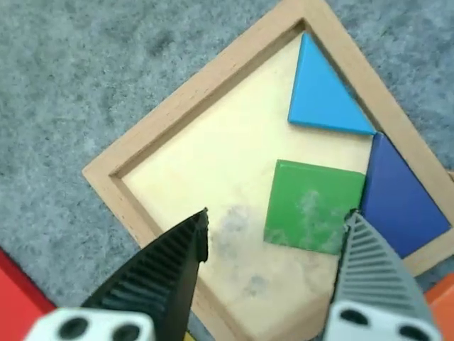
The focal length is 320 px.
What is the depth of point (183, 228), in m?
0.114
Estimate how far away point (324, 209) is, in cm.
12.7
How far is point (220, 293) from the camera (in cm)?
14.3
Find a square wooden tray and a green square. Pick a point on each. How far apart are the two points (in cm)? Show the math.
Square wooden tray: at (206, 149), depth ≈ 13.4 cm
Green square: at (313, 197), depth ≈ 12.6 cm
Difference across the image ≈ 4.7 cm
Depth difference = 13.4 − 12.6 = 0.8 cm
Distance = √(difference across the image² + depth difference²) = √(4.7² + 0.8²) = 4.8 cm
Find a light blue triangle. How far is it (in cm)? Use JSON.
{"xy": [322, 103], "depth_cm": 12.0}
